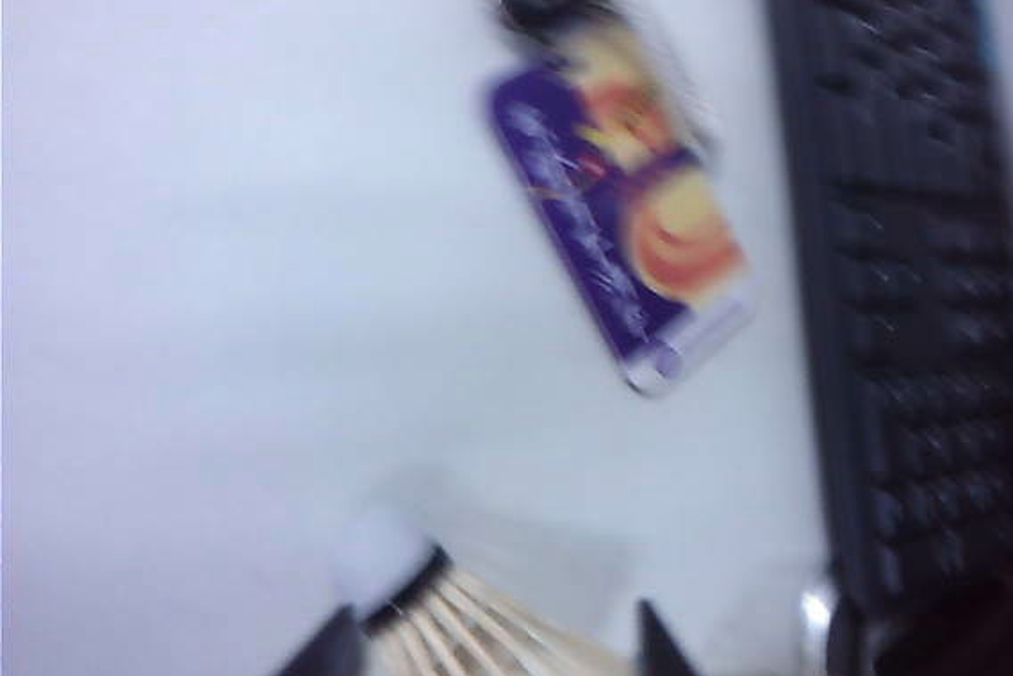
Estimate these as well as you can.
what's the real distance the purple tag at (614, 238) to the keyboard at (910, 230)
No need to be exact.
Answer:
13 cm.
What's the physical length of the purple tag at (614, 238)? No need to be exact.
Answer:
11 cm.
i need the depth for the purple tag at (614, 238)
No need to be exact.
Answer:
26 cm.
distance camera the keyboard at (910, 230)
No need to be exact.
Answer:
31 cm.
